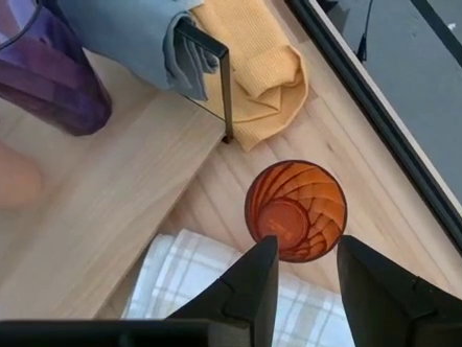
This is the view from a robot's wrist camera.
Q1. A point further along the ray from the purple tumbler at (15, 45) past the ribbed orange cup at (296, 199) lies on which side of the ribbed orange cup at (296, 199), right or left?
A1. right

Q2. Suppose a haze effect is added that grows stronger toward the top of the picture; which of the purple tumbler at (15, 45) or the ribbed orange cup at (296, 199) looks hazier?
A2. the purple tumbler

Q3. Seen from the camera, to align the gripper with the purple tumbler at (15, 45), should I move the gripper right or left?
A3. left

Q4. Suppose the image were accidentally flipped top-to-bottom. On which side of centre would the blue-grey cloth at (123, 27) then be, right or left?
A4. left

